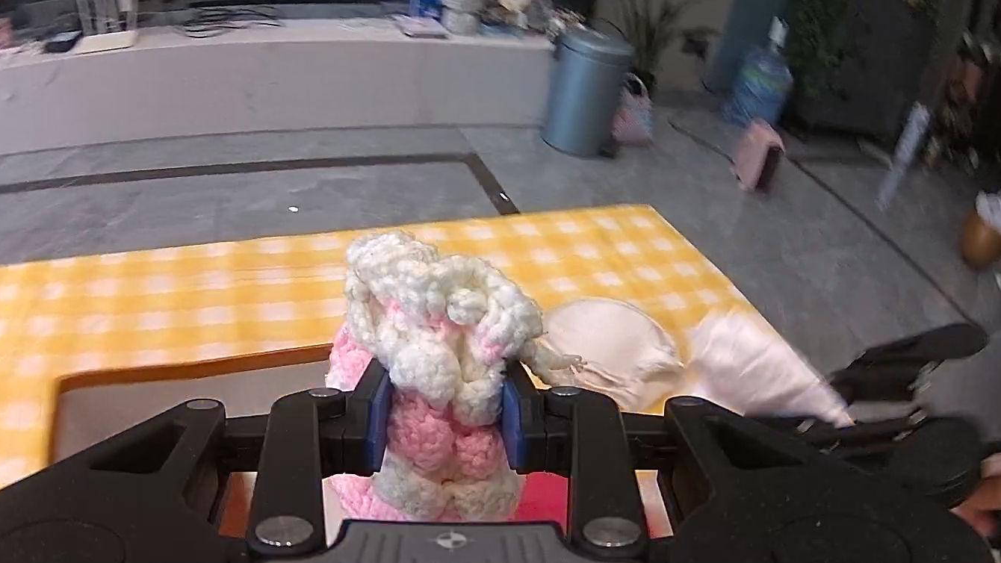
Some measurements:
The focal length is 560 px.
Is the grey bin at <586, 88> narrow enough to fit between fingers that open to 50 cm? (Y/N)

Y.

With the grey bin at <586, 88> as the goal, is the required motion of the open box at <186, 368> to the left or to the right in the image?

Right.

quick one: in the image, would the grey bin at <586, 88> go down or up to get to the open box at <186, 368>?

Down.

Answer farther or closer: relative to the camera, which way must the open box at <186, 368> move to reach the grey bin at <586, 88>?

Farther.

